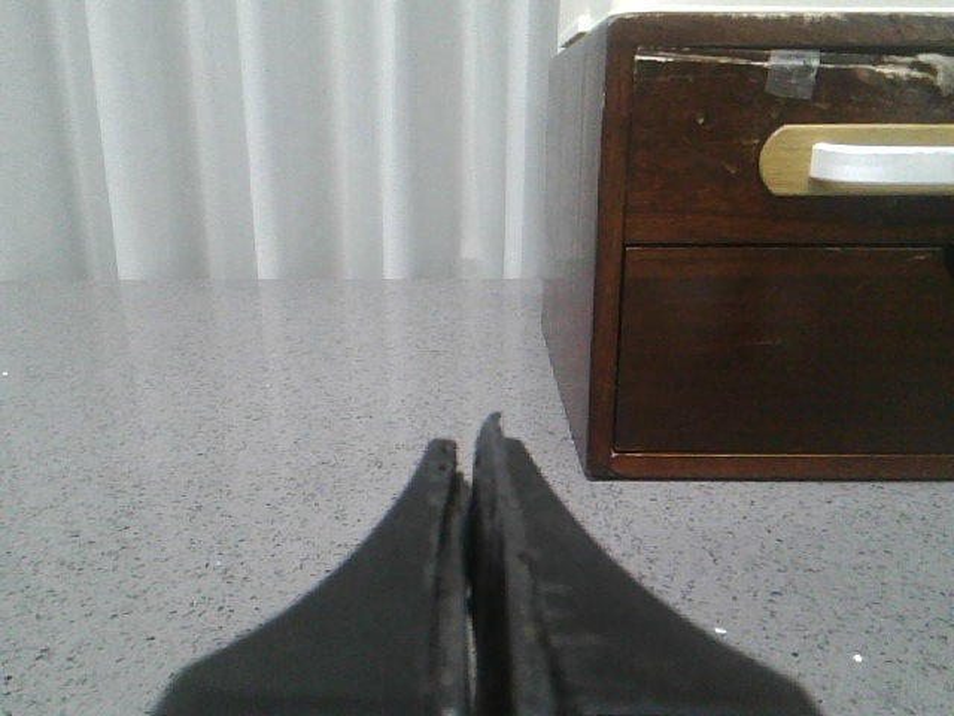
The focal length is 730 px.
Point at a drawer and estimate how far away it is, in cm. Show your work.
Position in the image: (766, 351)
Edge pixels: (783, 453), (785, 247)
Apparent size = sqrt((785 - 783)^2 + (453 - 247)^2) = 206 px
True size ≈ 9.9 cm
Depth = focal length * true size / apparent size = 730 * 9.9 / 206 = 35.1 cm
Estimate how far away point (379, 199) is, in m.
0.756
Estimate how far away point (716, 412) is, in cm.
34.5
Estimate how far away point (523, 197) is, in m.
0.759
